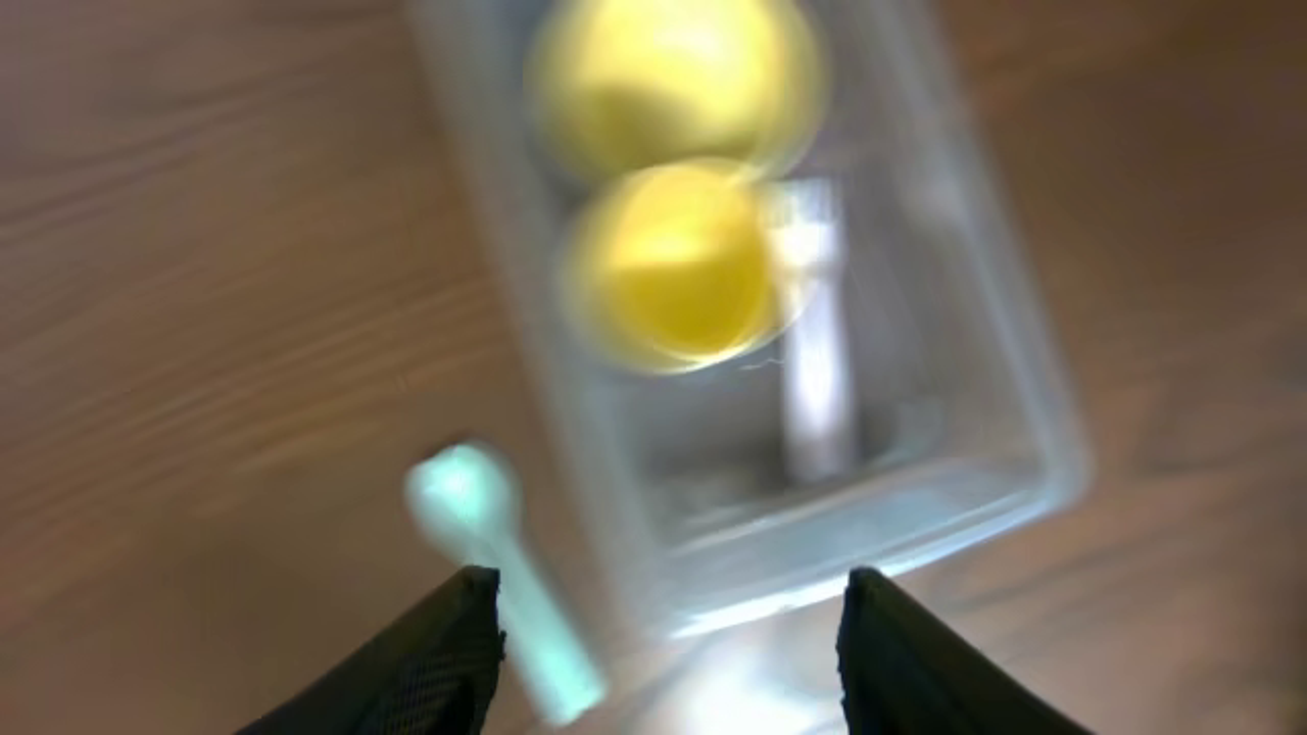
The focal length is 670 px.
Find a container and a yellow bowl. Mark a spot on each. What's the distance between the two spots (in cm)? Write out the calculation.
Container: pixel (728, 542), depth ≈ 36.1 cm
Yellow bowl: pixel (668, 80), depth ≈ 34.7 cm
Difference in the image plane ≈ 24.8 cm
Depth difference = 36.1 - 34.7 = 1.4 cm
Straight-line distance = sqrt(difference in the image plane^2 + depth difference^2) = sqrt(24.8^2 + 1.4^2) = 24.8 cm
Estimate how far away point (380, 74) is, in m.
0.38
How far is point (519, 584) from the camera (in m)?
0.36
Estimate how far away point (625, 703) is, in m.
0.36
